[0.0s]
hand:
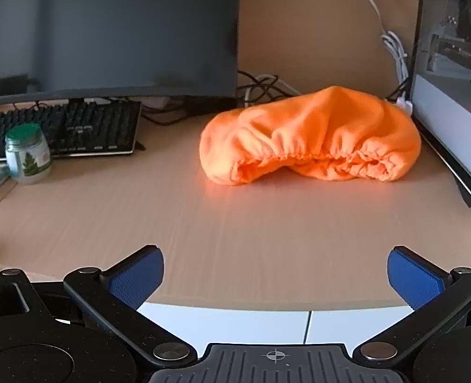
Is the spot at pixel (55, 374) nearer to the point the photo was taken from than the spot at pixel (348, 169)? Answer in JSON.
{"answer": true}
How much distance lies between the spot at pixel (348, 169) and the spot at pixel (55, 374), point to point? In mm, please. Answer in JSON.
{"answer_mm": 556}
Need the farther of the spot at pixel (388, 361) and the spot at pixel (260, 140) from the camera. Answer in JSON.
{"answer": "spot at pixel (260, 140)"}
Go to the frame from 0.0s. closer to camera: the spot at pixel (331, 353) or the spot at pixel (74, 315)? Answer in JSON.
{"answer": "spot at pixel (331, 353)"}
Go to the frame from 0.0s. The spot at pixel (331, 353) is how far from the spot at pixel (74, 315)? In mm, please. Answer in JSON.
{"answer_mm": 72}
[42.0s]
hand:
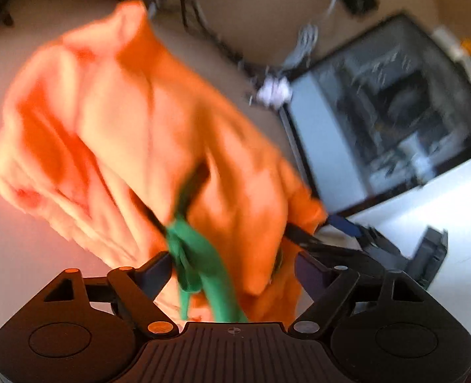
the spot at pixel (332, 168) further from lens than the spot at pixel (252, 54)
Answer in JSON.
{"answer": false}
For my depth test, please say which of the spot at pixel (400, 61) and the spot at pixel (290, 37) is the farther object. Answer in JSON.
{"answer": "spot at pixel (290, 37)"}
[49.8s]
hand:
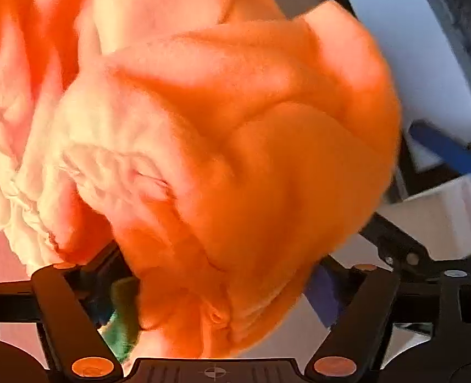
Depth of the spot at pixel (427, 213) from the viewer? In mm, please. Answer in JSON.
{"answer_mm": 459}
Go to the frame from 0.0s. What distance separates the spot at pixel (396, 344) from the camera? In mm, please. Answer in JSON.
{"answer_mm": 62}
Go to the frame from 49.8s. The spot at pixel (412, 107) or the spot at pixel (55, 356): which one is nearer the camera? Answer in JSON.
{"answer": "spot at pixel (55, 356)"}
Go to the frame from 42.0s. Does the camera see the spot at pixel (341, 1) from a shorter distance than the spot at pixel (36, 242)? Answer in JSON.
{"answer": false}
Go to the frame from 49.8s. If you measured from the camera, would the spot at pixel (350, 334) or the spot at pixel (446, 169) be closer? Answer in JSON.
{"answer": "spot at pixel (350, 334)"}
